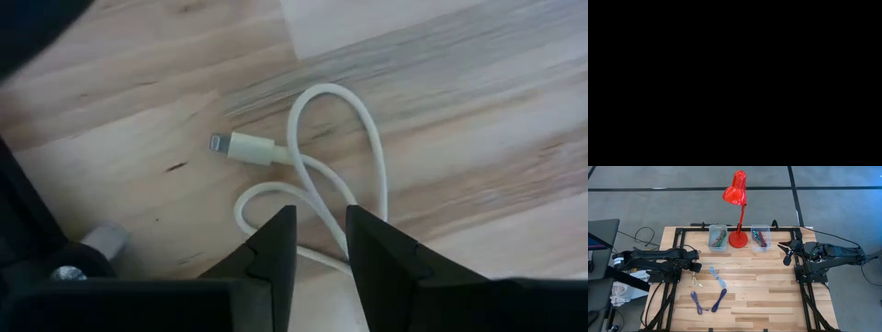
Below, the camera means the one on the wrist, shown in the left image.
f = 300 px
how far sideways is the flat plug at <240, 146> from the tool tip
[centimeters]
Looks like 3.0 centimeters to the left.
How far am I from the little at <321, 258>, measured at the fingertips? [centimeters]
Approximately 2.5 centimeters.
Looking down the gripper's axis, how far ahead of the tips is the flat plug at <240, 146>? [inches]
About 0.3 inches.
